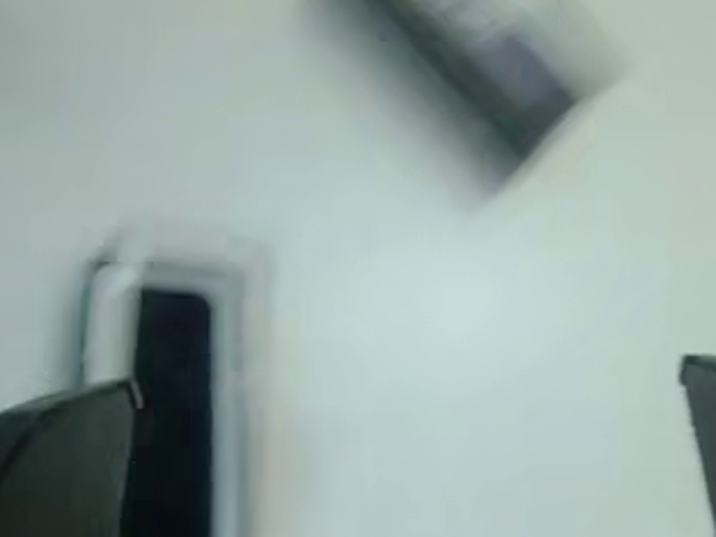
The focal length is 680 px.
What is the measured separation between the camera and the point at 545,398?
0.262 metres

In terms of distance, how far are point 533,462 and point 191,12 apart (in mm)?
210

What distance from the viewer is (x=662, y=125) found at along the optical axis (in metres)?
0.342

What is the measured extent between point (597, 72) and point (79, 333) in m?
0.259

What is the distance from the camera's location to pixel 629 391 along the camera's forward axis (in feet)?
0.904

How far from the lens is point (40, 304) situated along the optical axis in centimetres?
22.1

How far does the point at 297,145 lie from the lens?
272 millimetres

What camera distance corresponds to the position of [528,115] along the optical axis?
0.904 ft

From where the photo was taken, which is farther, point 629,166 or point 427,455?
point 629,166

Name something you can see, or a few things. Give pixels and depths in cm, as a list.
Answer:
- lid (478, 14): 28.6 cm
- box (104, 304): 20.5 cm

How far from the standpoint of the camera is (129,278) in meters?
0.210

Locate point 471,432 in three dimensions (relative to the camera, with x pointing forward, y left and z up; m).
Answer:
(0.246, -0.042, -0.060)

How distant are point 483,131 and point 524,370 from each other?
3.99 inches

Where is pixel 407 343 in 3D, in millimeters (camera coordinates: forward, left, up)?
(253, -18, -27)

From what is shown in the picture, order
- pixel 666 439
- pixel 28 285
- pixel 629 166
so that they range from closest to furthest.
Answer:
1. pixel 28 285
2. pixel 666 439
3. pixel 629 166

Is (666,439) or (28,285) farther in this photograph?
(666,439)

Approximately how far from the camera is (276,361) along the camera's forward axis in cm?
23.5

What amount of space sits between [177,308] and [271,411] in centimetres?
4.6
